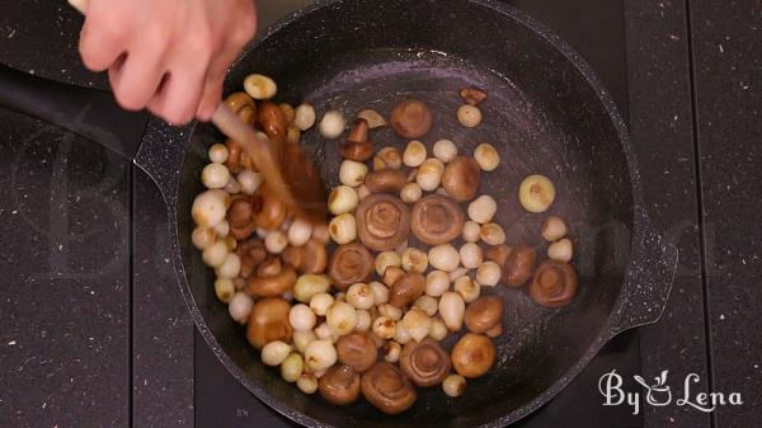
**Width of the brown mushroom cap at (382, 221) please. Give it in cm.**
3.4 centimeters.

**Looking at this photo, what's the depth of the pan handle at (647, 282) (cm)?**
83.2 centimeters.

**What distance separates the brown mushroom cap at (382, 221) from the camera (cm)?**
89.7 centimeters.

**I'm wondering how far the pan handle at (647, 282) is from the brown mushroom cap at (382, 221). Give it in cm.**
17.4 centimeters.

